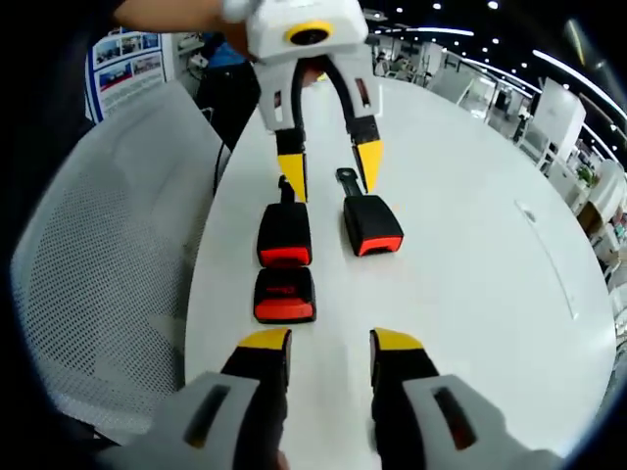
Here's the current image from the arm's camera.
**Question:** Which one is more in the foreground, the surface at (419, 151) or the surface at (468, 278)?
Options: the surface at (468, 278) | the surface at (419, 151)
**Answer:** the surface at (468, 278)

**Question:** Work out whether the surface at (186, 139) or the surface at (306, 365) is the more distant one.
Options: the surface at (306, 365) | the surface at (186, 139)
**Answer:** the surface at (186, 139)

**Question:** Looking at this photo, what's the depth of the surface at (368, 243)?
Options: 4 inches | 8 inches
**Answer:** 8 inches

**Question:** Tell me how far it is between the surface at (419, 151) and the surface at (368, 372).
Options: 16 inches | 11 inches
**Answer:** 16 inches

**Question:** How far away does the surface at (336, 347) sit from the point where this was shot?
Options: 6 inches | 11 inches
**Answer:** 6 inches

